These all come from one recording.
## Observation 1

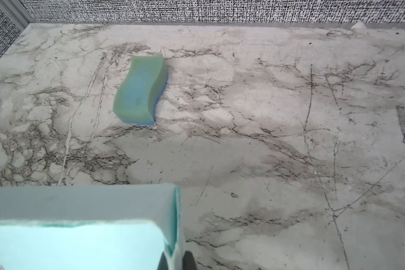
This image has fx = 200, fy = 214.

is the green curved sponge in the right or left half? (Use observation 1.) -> left
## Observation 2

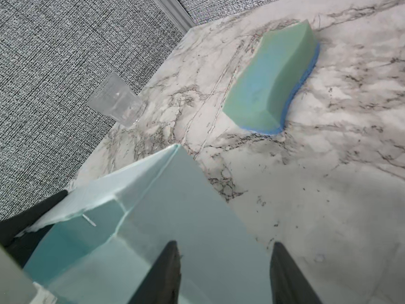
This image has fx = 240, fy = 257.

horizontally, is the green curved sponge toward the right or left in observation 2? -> right
